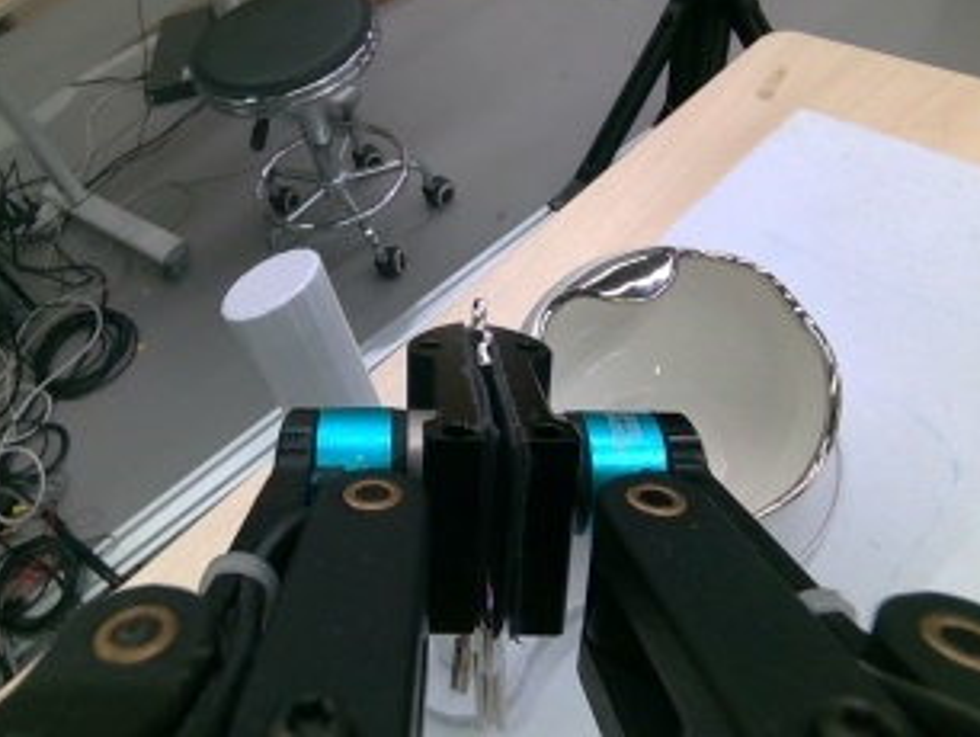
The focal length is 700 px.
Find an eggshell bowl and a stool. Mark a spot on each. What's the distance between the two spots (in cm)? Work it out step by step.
Eggshell bowl: pixel (706, 366), depth ≈ 32.8 cm
Stool: pixel (280, 49), depth ≈ 109.1 cm
Offset in the image plane ≈ 59.2 cm
Depth offset = 109.1 − 32.8 = 76.3 cm
Total distance = √(offset in the image plane² + depth offset²) = √(59.2² + 76.3²) = 96.6 cm
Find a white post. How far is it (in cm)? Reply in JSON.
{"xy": [299, 331], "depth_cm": 12.0}
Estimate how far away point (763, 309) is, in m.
0.301
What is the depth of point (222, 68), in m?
1.090
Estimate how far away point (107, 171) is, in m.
1.809
